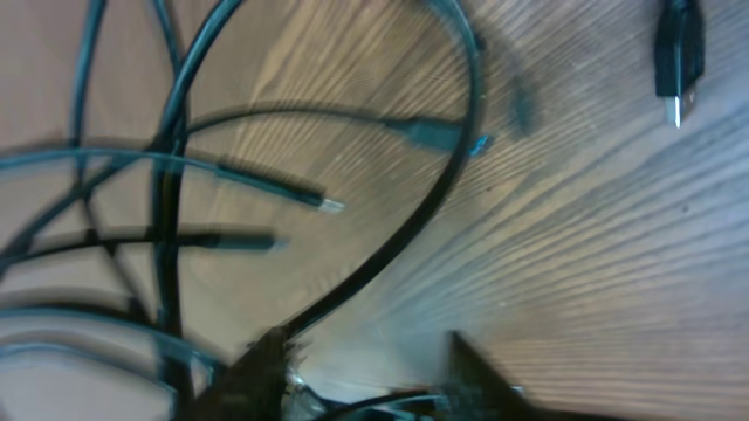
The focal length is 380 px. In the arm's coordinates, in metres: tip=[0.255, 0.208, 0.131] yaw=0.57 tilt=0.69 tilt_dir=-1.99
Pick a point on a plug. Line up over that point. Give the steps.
Plug: pixel (680, 35)
Where the gripper would land: (542, 109)
Gap right in the picture ≈ 0.034 m
Gap up in the picture ≈ 0.044 m
Picture right, in the arm's axes = (cos(yaw), sin(yaw)) = (cos(0.57), sin(0.57)) = (0.842, 0.540)
Picture up, in the arm's axes = (-sin(yaw), cos(yaw)) = (-0.540, 0.842)
Move = gap right × picture right + gap up × picture up = 0.034 × (0.842, 0.540) + 0.044 × (-0.540, 0.842) = (0.005, 0.055) m
Target = tip + move = (0.255, 0.208) + (0.005, 0.055) = (0.260, 0.263) m
Distance to move = √(0.005² + 0.055²) = 0.055 m
Lined up already (within 0.02 m)? 0.055 ≥ 0.02, so no
